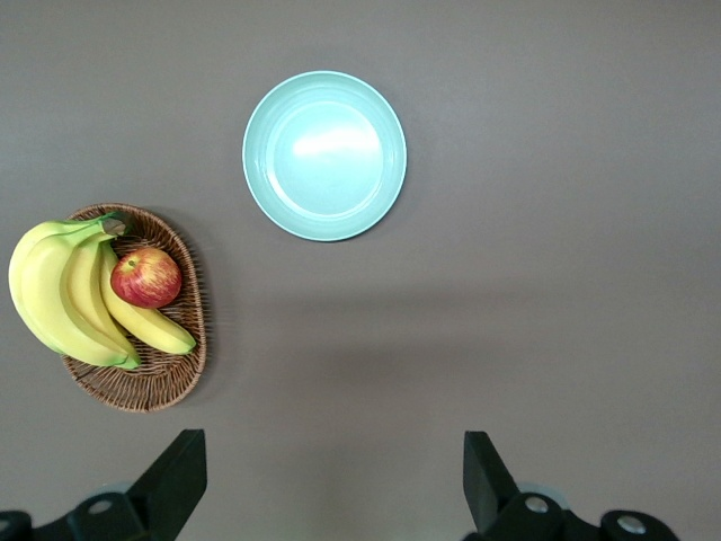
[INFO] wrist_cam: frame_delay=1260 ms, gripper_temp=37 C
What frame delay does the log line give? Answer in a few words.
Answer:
1260 ms
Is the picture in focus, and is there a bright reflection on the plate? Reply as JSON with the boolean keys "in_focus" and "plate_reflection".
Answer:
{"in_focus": true, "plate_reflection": true}
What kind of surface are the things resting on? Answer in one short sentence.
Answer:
They are on a plain, smooth grey surface.
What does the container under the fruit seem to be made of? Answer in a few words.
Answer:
Woven wicker
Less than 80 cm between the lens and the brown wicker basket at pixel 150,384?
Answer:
yes
